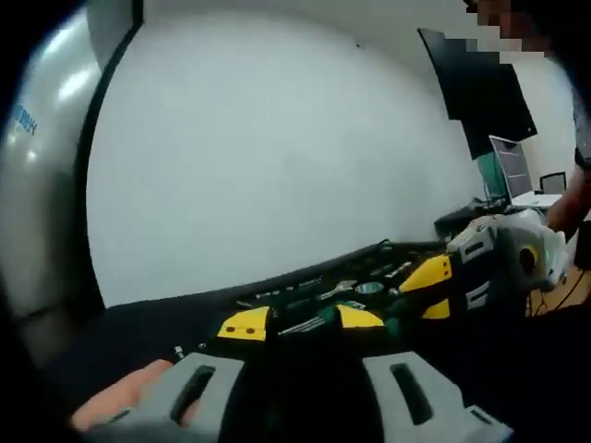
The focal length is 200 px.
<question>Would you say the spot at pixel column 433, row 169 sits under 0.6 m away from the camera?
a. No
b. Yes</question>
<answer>a.</answer>
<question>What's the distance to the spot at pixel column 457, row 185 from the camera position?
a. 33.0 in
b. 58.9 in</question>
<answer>b.</answer>
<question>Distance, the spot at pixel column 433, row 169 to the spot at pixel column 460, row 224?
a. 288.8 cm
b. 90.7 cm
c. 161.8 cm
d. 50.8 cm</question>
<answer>d.</answer>
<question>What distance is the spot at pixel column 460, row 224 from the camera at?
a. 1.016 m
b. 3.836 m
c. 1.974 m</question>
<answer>a.</answer>
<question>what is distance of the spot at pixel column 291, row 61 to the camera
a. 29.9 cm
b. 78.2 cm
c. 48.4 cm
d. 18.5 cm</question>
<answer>b.</answer>
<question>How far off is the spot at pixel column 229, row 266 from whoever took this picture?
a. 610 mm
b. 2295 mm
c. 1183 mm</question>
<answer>a.</answer>
